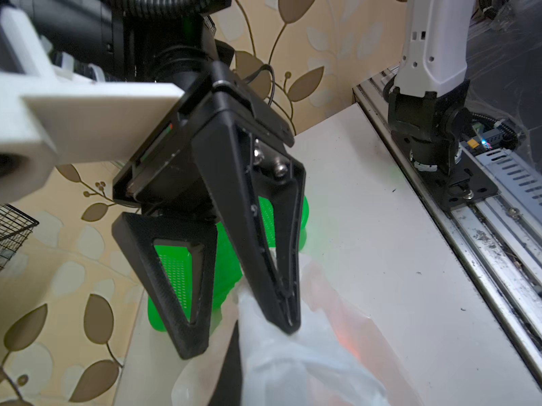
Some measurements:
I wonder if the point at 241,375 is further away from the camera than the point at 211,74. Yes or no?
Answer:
no
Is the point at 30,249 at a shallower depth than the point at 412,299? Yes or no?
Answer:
no
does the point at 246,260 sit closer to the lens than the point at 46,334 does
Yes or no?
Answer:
yes
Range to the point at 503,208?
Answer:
341 mm
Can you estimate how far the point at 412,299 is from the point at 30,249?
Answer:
732 mm
